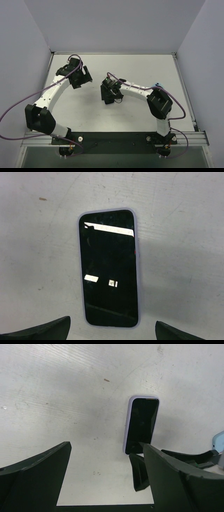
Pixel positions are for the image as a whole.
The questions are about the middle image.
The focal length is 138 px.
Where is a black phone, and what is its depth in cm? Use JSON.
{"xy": [109, 266], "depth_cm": 17.3}
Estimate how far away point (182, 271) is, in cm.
16.0
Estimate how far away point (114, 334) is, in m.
0.194
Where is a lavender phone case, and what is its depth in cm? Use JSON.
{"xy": [81, 259], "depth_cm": 17.8}
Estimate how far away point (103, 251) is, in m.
0.170
